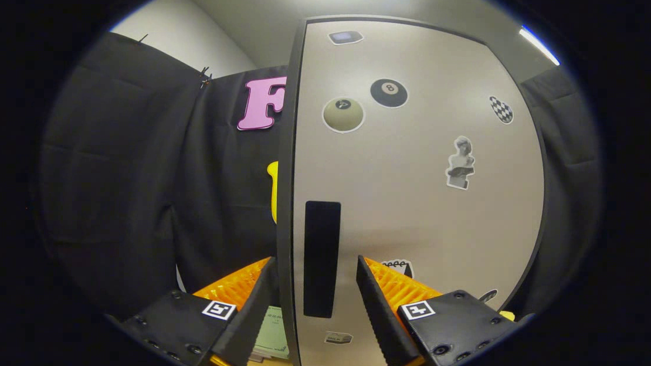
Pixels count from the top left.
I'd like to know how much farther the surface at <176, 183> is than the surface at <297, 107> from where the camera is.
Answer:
0.500 meters
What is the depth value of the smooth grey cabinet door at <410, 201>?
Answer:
0.168 meters
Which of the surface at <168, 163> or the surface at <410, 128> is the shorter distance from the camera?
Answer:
The surface at <410, 128>
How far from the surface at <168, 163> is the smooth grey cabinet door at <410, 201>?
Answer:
0.998 meters
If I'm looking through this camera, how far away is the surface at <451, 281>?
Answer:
0.151 meters
